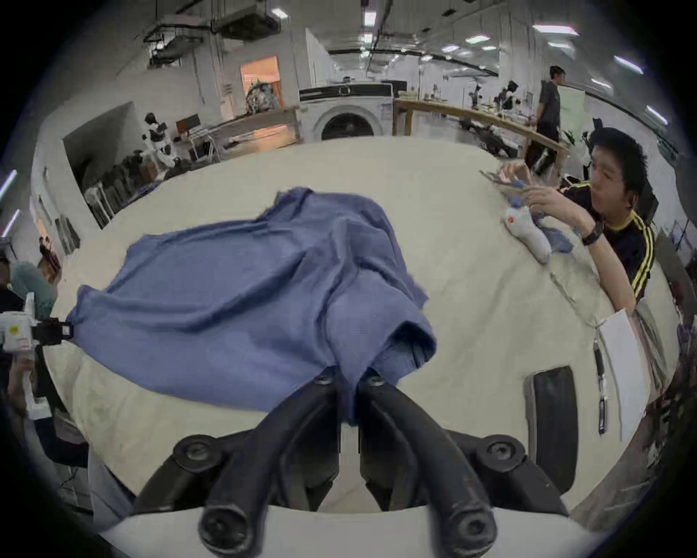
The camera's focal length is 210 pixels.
Q: Estimate the distance between the camera and pixel (327, 157). (in inches) A rough figure will do. Return JSON.
A: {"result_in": 23}
Q: Which lies at the greater depth: pixel (289, 193) or pixel (350, 158)? Return JSON.
A: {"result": "pixel (350, 158)"}
Q: How much farther into the scene does pixel (207, 216) lie than pixel (216, 287) (inches)? A rough figure will do. Return JSON.
A: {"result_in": 7}
Q: What is the depth value of pixel (176, 366) (inches)? A rough figure will do. Return JSON.
A: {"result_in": 6}
Q: How far is pixel (208, 180) from me, looking through this camera (inches)? A rough figure will do. Return JSON.
A: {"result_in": 24}
Q: How far is it from pixel (207, 216) over to pixel (289, 193) (inches)? A rough figure will do. Return JSON.
A: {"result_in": 10}
